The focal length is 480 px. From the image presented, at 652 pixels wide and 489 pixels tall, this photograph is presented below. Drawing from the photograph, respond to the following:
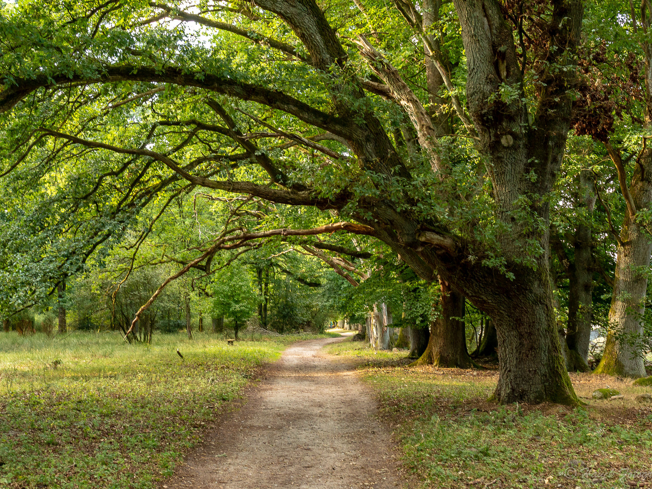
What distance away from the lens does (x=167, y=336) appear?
3161cm

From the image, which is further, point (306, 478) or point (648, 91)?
point (648, 91)

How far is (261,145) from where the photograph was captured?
12.1 m

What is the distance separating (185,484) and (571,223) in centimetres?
1067

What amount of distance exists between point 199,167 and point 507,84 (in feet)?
24.0

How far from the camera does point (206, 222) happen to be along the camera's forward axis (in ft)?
69.6

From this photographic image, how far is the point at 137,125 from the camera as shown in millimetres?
11322

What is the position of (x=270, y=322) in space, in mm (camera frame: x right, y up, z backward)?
(-5552, -7870, -48673)

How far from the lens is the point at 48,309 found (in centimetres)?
833

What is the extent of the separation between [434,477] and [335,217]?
669 centimetres

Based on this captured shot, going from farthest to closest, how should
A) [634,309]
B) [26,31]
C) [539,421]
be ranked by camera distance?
[634,309] → [539,421] → [26,31]

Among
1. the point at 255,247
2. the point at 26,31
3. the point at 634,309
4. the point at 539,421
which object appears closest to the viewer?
the point at 26,31

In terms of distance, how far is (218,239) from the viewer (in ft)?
42.1

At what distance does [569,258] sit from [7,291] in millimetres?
17678

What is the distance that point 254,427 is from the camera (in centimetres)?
885

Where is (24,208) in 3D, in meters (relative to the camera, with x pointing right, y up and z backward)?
(-5.71, 0.67, -9.12)

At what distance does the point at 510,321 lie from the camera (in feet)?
28.9

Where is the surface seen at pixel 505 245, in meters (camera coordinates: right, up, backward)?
(3.14, -0.02, -8.50)

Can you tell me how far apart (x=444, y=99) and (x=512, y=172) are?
4.79 m

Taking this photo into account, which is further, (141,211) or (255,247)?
(255,247)

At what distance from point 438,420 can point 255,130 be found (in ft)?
24.6

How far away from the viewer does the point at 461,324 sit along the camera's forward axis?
17.2m

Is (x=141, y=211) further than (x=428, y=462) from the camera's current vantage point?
Yes
